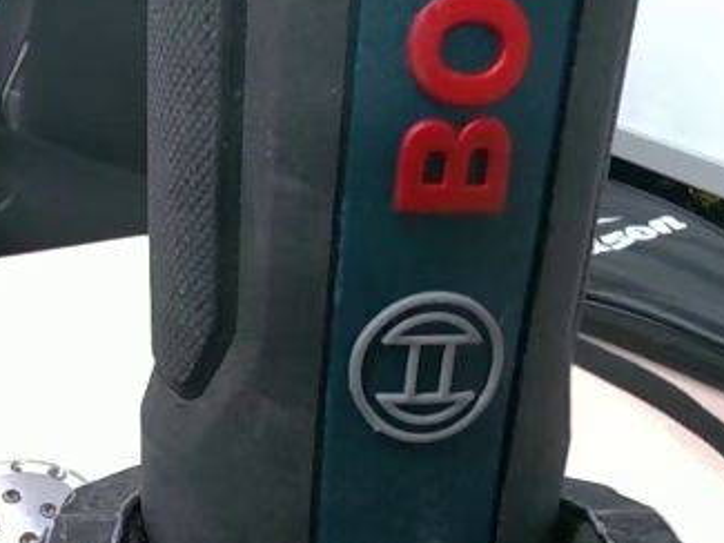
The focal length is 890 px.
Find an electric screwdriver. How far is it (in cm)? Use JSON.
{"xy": [390, 43], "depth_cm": 5.9}
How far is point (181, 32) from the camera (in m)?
0.063
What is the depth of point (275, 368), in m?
0.066
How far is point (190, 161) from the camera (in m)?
0.065
